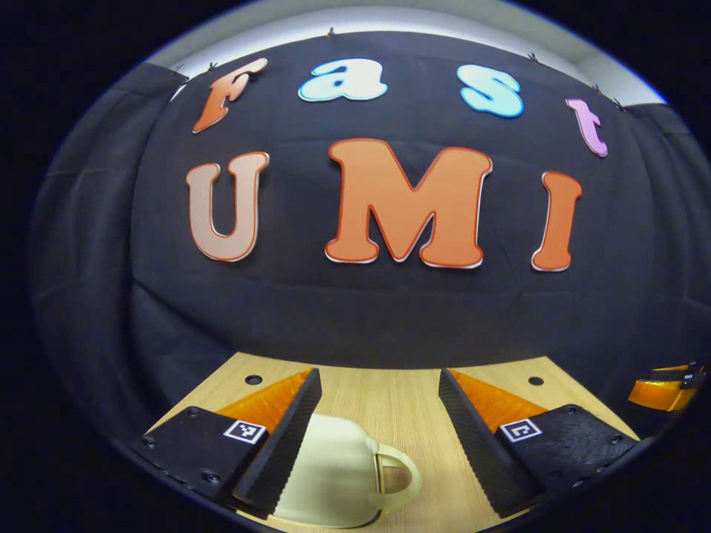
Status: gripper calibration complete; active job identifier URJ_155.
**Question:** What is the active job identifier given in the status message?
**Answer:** The active job identifier is URJ_155.

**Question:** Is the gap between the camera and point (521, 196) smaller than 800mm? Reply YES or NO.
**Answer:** YES

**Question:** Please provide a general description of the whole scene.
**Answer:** A wide-angle view shows a two-fingered gripper with black and orange parts above a table, with a pale mug between and beyond its fingers. Behind the table hangs a dark cloth bearing large colourful letters that read "Fast UMI".

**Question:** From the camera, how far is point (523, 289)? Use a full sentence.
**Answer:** The camera depth at point (523, 289) is 489mm.

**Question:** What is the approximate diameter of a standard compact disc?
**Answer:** A standard compact disc is approximately 12 centimetres in diameter.

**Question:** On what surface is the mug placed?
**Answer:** A light wooden tabletop

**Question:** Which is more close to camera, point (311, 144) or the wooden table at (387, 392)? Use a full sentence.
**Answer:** The nearer to the camera, of point (311, 144) and the wooden table at (387, 392), is point (311, 144).

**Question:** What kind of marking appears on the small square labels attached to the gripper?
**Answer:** Black-and-white square marker patterns

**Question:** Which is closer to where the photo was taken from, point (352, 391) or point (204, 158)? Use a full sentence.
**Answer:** Between point (352, 391) and point (204, 158), the one closer to the camera is point (204, 158).

